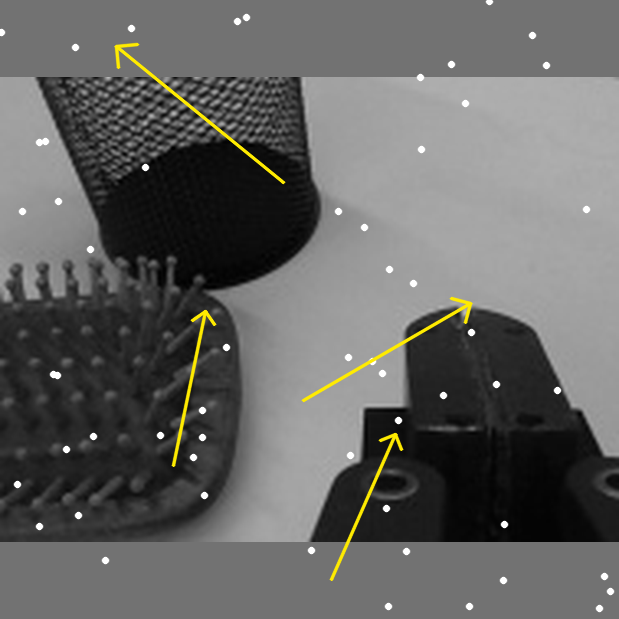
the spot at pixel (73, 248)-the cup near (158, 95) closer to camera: the cup near (158, 95)
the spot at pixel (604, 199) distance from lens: 0.271 metres
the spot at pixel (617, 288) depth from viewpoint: 0.238 metres
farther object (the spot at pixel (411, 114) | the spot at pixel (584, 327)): the spot at pixel (411, 114)
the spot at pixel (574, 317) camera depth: 0.231 metres
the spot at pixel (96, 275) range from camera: 0.235 metres
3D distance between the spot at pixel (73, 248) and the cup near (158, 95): 0.093 metres
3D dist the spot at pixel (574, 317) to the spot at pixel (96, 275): 0.157 metres
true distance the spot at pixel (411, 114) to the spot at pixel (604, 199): 0.098 metres
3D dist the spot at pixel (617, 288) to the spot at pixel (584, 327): 0.023 metres
